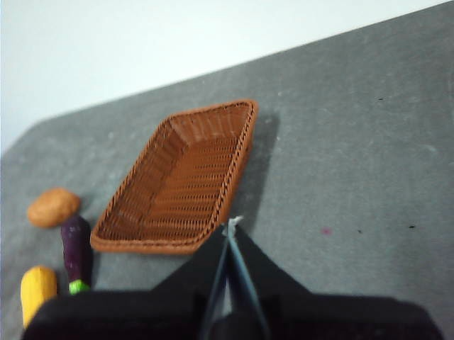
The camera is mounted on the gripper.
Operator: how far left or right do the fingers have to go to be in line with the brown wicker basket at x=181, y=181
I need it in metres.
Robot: Left 0.085 metres.
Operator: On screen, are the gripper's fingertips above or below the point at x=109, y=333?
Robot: Above.
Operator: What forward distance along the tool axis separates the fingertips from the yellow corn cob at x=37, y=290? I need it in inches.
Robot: About 9.2 inches.
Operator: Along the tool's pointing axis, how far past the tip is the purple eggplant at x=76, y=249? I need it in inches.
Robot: About 11.2 inches.
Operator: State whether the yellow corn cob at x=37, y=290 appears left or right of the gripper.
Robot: Left.
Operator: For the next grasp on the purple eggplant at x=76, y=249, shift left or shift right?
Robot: Left.
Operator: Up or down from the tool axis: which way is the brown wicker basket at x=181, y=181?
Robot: Down.
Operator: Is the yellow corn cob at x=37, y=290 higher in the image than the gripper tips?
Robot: Nope.
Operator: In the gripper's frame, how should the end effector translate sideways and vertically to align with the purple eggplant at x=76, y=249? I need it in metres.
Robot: Left 0.229 metres, down 0.210 metres.
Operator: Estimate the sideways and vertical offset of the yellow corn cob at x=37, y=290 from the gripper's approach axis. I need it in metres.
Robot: Left 0.267 metres, down 0.242 metres.
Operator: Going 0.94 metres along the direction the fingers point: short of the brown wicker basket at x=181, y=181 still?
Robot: Nope.
